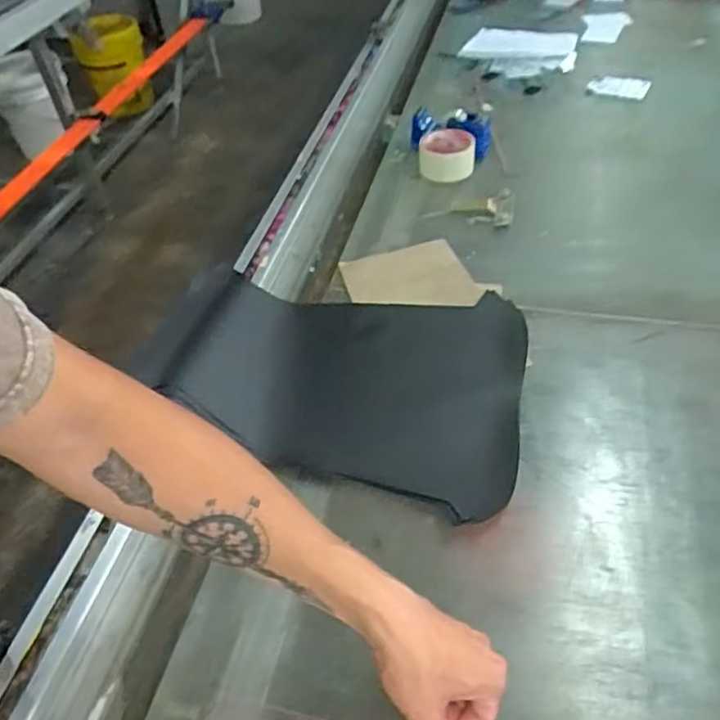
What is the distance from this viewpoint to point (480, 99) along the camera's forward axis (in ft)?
3.69

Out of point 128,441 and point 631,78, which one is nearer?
point 128,441

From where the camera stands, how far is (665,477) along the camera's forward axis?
0.64 m

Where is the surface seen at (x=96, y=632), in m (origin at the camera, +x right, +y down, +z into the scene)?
(-0.229, 0.237, 0.573)

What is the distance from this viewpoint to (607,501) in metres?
0.62

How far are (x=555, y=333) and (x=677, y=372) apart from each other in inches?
5.42

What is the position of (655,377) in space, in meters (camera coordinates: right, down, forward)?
(0.322, 0.019, 0.716)

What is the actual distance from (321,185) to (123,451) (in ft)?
2.39

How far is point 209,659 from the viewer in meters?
0.56

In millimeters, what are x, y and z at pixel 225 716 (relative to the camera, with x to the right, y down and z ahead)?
(-108, 285, 526)

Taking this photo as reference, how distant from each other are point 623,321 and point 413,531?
14.34 inches

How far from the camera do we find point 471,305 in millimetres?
820

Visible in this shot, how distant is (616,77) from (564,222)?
13.24 inches

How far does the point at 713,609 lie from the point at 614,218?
0.58 metres

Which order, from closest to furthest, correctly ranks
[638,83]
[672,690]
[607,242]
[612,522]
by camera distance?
[672,690], [612,522], [607,242], [638,83]

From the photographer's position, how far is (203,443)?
403 millimetres

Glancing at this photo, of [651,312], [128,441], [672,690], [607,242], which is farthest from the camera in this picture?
[607,242]

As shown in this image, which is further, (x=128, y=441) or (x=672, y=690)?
(x=672, y=690)

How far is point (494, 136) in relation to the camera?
0.98 meters

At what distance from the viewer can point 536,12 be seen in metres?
1.30

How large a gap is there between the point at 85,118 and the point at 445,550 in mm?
2512

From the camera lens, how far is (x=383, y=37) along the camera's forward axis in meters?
1.25

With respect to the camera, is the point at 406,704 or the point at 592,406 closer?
the point at 406,704
